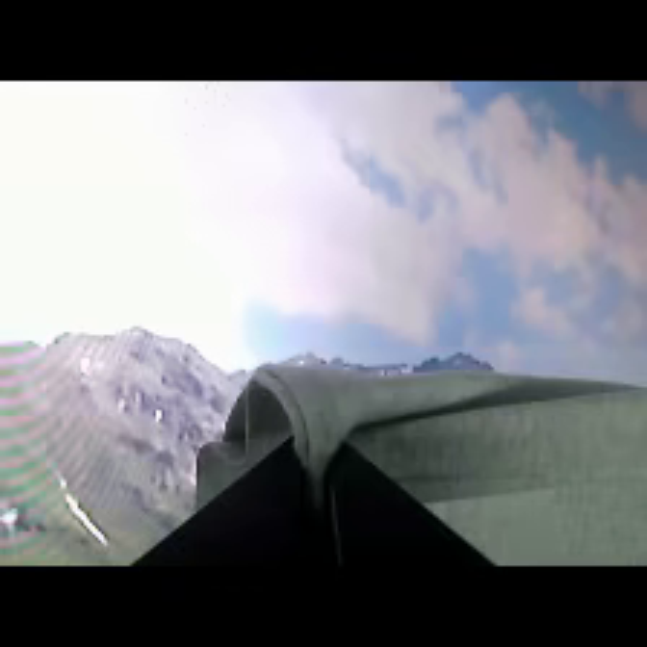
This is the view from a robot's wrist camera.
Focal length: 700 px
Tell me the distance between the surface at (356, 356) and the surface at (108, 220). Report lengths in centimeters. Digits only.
11

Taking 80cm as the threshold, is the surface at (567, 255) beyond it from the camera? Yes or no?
No

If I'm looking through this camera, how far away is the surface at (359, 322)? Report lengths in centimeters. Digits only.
28

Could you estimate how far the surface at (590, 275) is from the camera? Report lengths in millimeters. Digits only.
332

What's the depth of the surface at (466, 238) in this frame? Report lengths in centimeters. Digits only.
30

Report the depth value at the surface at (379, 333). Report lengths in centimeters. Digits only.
29

